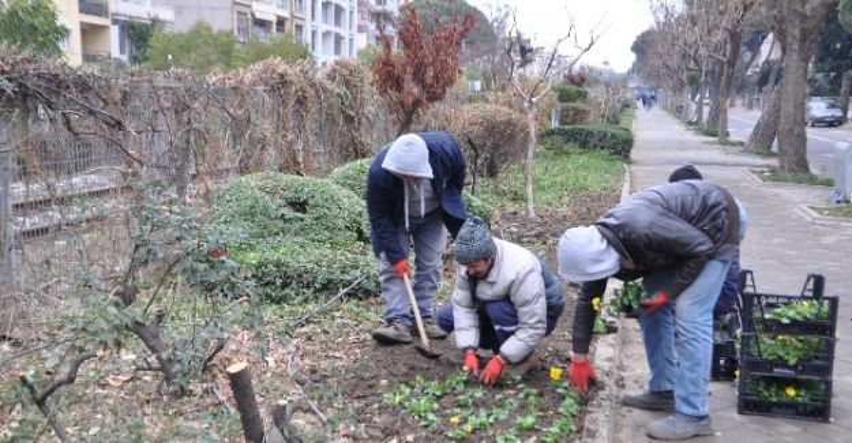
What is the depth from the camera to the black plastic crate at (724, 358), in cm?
475.0
